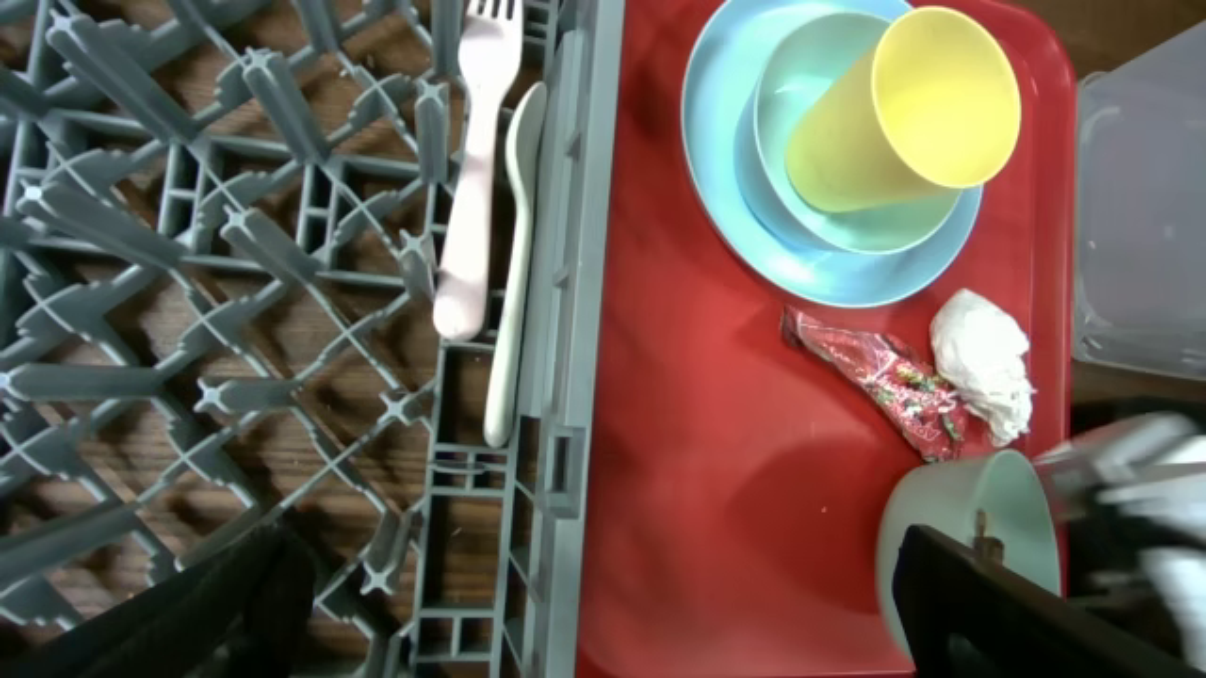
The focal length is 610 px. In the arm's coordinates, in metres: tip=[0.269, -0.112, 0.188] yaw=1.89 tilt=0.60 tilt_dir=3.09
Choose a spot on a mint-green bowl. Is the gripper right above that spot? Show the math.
Mint-green bowl: at (773, 85)
Going straight down, the gripper lands at: (499, 454)
Offset right in the image ≈ 0.127 m
Offset up in the image ≈ 0.182 m
Image right, in the arm's axes = (cos(yaw), sin(yaw)) = (cos(1.89), sin(1.89)) = (-0.314, 0.949)
Image up, in the arm's axes = (-sin(yaw), cos(yaw)) = (-0.949, -0.314)
Move = offset right × image right + offset up × image up = 0.127 × (-0.314, 0.949) + 0.182 × (-0.949, -0.314) = (-0.213, 0.063) m
Target = tip + move = (0.269, -0.112) + (-0.213, 0.063) = (0.056, -0.049) m
Distance to move = √((-0.213)² + 0.063²) = 0.222 m
Lined up (within 0.02 m)? 0.222 ≥ 0.02, so no
